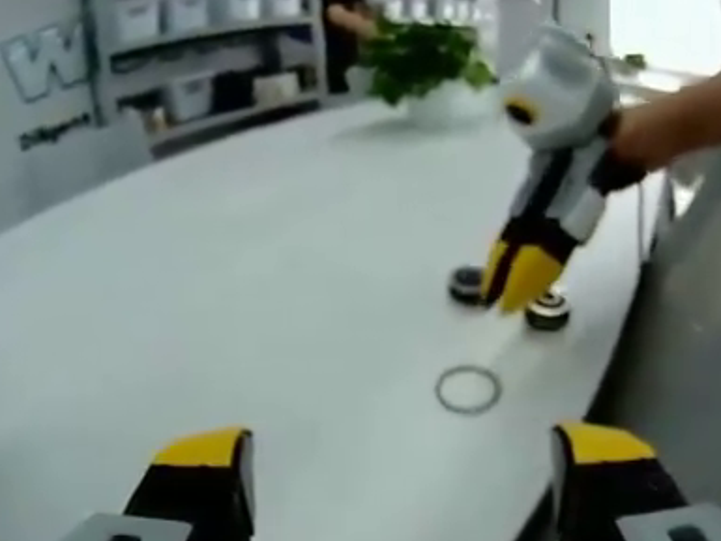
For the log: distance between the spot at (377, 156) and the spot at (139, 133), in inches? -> 32.6 in.
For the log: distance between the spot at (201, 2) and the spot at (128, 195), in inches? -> 66.2 in.
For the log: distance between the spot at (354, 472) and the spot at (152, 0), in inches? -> 92.1 in.
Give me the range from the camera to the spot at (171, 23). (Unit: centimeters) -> 168.5 cm.
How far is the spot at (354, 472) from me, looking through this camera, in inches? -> 8.7 in.
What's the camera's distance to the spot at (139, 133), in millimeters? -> 1083 mm.
